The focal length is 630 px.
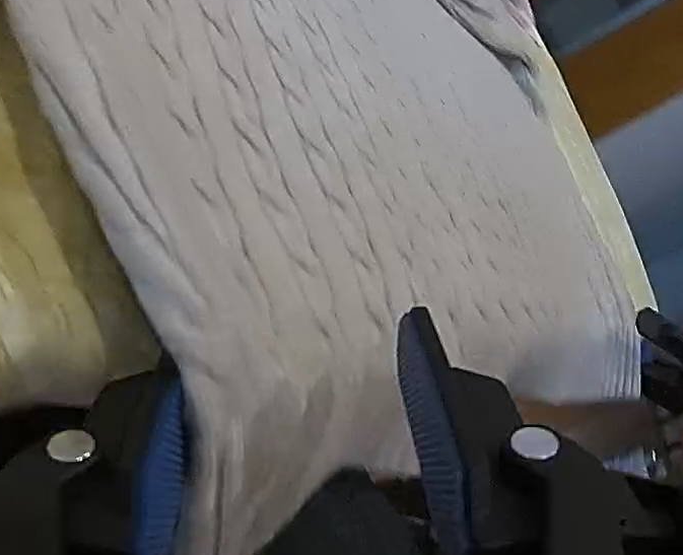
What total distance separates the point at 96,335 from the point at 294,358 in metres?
0.047

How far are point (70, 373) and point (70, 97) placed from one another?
54 mm

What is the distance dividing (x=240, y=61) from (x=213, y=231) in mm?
62

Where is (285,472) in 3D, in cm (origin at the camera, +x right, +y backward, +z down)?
(-1.3, -14.6, 4.8)

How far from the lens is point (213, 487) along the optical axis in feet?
0.365

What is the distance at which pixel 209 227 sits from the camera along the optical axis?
0.439ft

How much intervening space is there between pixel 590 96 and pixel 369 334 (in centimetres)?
193.3

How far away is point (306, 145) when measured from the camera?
180 millimetres

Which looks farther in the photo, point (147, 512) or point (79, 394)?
point (79, 394)

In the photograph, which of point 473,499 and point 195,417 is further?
point 195,417

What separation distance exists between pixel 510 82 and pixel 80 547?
0.485 meters

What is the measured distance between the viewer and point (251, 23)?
0.182 metres

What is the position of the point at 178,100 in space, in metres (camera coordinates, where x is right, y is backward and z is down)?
(-0.039, -0.141, -0.042)

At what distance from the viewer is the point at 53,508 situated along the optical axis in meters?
0.067

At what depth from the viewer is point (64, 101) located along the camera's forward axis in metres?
0.109

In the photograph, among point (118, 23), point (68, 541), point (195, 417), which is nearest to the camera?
point (68, 541)

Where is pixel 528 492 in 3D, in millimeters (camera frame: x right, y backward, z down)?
(24, -76, 29)

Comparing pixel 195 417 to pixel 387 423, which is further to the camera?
pixel 387 423

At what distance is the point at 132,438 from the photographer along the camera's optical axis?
0.083 meters

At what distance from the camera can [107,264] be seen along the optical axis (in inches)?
4.68

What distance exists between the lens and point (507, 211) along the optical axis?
1.021 feet

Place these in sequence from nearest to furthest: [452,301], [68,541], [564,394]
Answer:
1. [68,541]
2. [452,301]
3. [564,394]

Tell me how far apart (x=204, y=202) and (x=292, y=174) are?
39 millimetres
